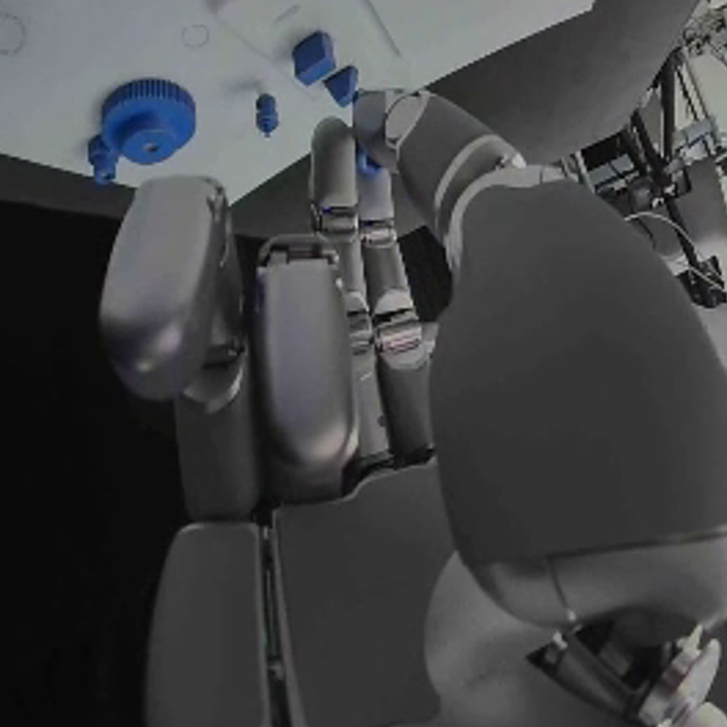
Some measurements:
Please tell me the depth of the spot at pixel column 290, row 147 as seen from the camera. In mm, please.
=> It's about 288 millimetres away.
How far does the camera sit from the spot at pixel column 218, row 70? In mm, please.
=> That's 183 millimetres.
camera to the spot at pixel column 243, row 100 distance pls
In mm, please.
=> Roughly 214 millimetres.
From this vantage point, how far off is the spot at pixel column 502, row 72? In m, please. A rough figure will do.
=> Maybe 0.27 metres.
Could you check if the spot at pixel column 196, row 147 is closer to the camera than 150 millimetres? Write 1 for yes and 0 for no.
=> 0
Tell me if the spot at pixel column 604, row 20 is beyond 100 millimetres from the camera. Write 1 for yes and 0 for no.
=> 1
